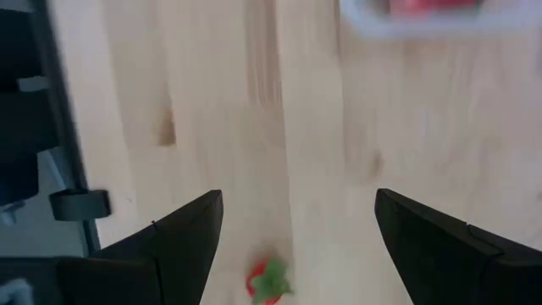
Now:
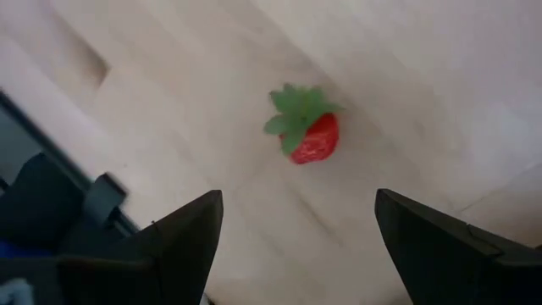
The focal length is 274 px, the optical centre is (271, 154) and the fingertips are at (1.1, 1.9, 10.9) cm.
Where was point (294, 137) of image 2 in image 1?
[260, 296]
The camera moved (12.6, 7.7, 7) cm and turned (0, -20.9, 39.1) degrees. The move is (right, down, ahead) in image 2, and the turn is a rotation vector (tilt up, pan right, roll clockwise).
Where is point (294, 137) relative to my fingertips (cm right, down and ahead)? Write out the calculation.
In image 1: (260, 296)
Lens distortion: small
With the camera's turn undone = (260, 296) rotated by (0, 20.9, -39.1) degrees = (462, 250)
Parallax in x = 462 - 294 = 168 px
Pixels from centre = 462 - 271 = 191 px
Depth = (focal length * move right - pixels from centre * move ahead) / parallax = (274 * 12.6 - 191 * 7) / 168 = (3452.4 - 1337) / 168 = 2115.4 / 168 = 12.6 cm
Right of the camera = (x - centre x) * depth / focal length = (294 - 271) * 12.6 / 274 = 1.1 cm
Down from the camera = (y - centre y) * depth / focal length = (137 - 154) * 12.6 / 274 = -0.8 cm
Offset = (right, down, depth) - fingertips = (1.1, -0.8, 12.6) - (1.1, 1.9, 10.9) = (0.0, -2.7, 1.7) cm
Between the fingers? no
